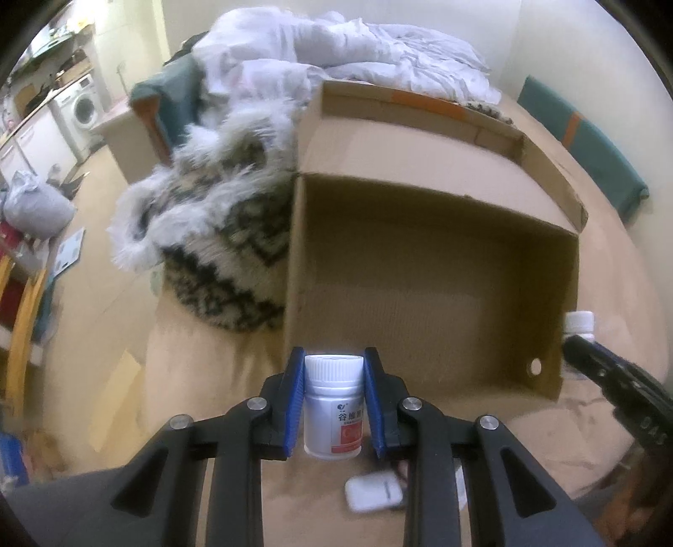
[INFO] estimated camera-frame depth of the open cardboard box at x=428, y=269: 27.8 cm
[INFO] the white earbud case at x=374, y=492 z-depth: 18.9 cm
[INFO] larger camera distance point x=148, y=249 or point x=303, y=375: point x=148, y=249
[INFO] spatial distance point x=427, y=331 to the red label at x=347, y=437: 20.6 cm
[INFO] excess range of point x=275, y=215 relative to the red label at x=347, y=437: 15.3 cm
